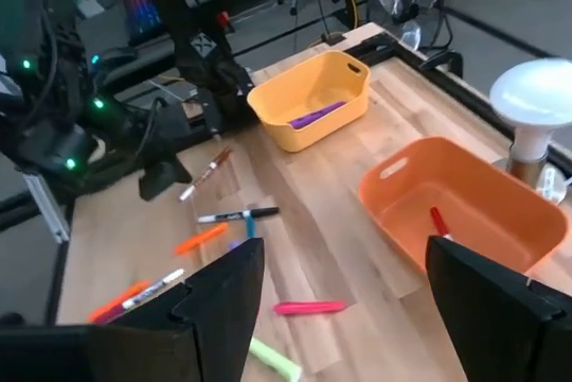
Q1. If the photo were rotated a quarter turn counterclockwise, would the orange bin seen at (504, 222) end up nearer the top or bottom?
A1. top

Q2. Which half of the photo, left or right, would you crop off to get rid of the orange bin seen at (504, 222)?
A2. right

